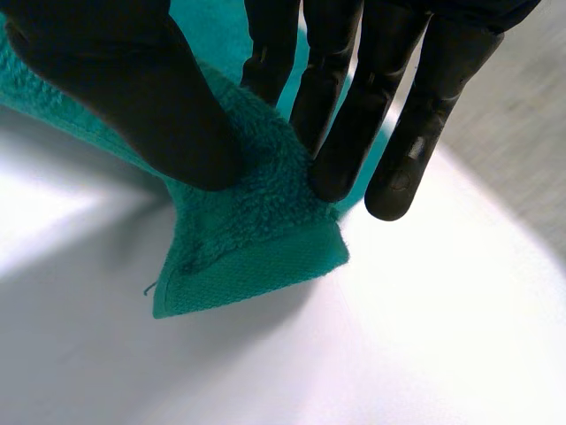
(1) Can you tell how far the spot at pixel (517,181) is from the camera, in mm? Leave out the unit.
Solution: 523
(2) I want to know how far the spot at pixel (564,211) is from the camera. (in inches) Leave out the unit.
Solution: 20.0
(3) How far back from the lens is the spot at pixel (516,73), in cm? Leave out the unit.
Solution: 47.2
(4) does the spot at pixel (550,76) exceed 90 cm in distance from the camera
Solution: no
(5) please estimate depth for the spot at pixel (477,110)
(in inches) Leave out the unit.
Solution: 20.1
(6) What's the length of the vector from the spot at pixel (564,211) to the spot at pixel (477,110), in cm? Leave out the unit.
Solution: 19.7
